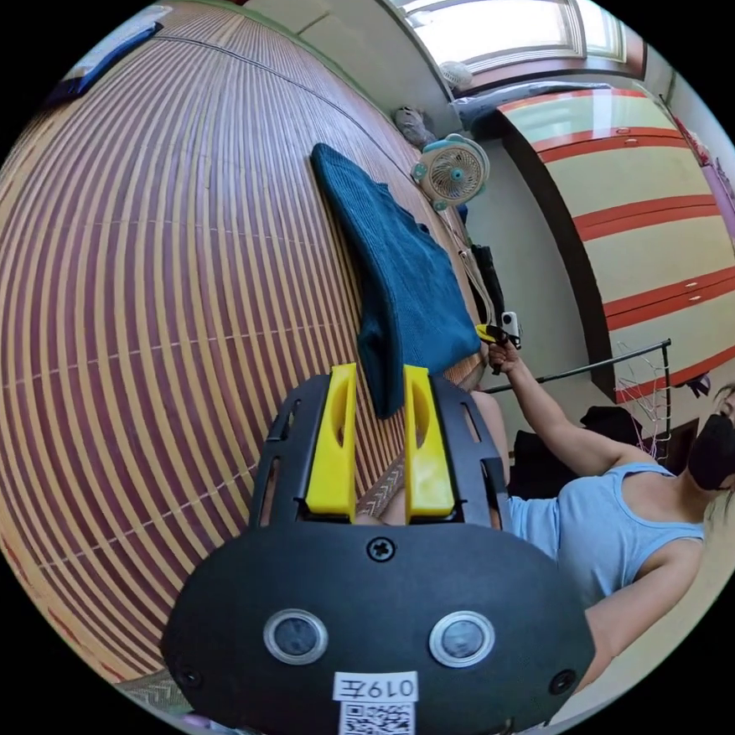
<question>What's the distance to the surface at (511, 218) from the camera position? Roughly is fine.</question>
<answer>1784 mm.</answer>
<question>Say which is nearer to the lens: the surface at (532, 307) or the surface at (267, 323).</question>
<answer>The surface at (267, 323) is closest.</answer>
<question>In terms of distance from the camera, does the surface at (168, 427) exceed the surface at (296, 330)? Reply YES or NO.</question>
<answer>NO</answer>
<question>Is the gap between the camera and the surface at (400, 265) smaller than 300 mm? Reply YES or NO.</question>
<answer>NO</answer>
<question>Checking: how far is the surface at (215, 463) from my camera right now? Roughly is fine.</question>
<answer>The camera is 143 mm from the surface at (215, 463).</answer>
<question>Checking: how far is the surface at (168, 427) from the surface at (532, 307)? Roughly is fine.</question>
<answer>Around 2531 mm, point to point.</answer>
